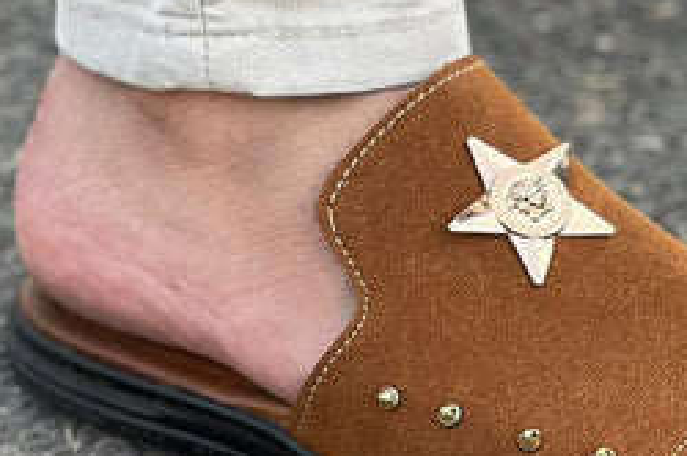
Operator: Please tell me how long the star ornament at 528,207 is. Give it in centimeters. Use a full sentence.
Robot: End to end, the star ornament at 528,207 spans about 4.4 cm.
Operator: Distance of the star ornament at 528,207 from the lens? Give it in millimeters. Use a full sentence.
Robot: Measured from the camera, the star ornament at 528,207 is 943 mm away.
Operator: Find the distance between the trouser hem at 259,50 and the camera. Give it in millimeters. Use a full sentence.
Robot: From the viewpoint of this photo, the trouser hem at 259,50 is 945 mm away.
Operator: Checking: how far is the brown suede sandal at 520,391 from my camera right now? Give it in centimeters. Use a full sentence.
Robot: The range from the camera to the brown suede sandal at 520,391 is 92.9 cm.
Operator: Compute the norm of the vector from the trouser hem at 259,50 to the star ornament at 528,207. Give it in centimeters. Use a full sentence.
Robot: The distance separating the trouser hem at 259,50 and the star ornament at 528,207 is roughly 8.3 cm.
